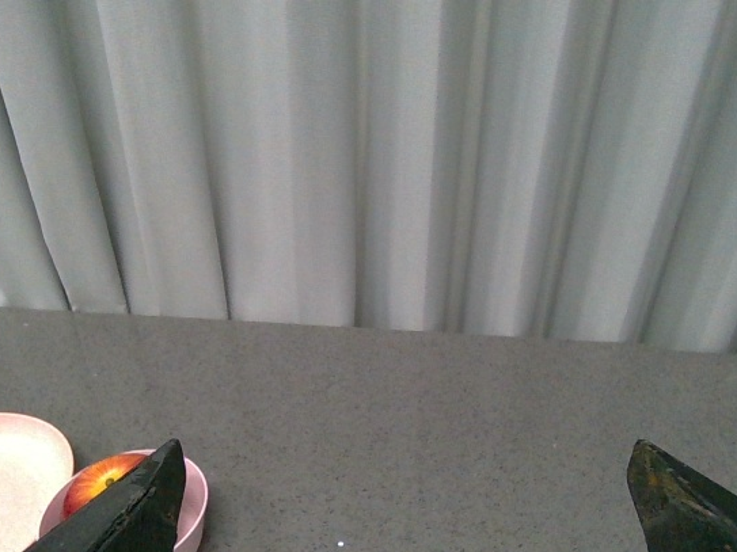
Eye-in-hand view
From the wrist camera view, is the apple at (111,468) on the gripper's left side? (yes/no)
Yes.
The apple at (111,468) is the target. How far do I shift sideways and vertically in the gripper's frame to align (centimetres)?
Left by 20.1 centimetres and down by 24.0 centimetres.
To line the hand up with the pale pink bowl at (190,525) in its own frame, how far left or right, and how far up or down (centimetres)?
Left by 13.5 centimetres and down by 27.2 centimetres.
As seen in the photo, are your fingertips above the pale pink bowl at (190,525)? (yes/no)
Yes.
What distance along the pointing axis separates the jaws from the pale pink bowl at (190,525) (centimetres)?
21.2 centimetres.
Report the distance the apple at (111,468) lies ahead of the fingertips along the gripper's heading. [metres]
0.240 metres.
